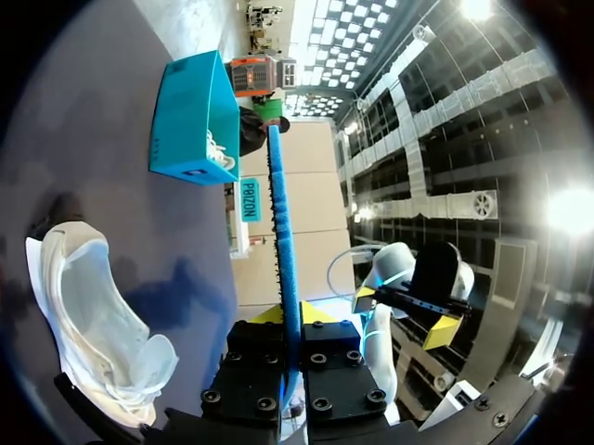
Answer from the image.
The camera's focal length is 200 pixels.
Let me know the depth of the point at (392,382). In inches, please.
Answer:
About 14.1 in from the camera.
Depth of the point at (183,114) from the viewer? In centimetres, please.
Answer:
It's about 30.7 cm away.
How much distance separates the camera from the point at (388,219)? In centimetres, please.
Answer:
Close to 557.8 cm.
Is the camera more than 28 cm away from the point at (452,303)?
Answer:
no
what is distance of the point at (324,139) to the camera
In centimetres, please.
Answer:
It's 251.0 cm away.
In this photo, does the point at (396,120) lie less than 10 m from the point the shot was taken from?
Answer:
yes
